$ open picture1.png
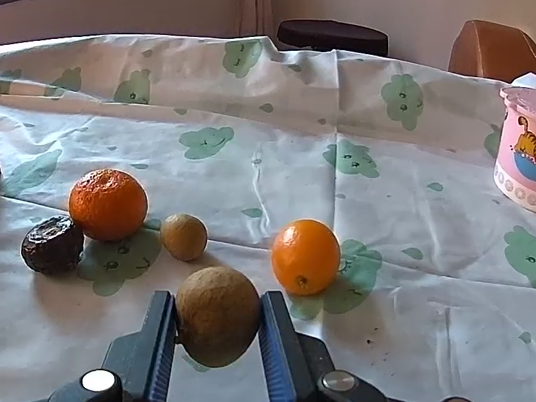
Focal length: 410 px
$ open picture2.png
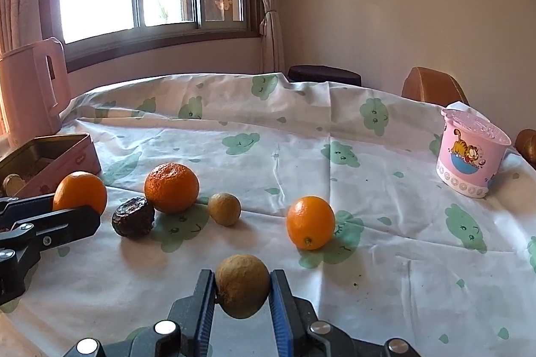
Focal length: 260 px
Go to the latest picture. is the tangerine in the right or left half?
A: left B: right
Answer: A: left
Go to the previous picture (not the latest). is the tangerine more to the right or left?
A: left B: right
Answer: A: left
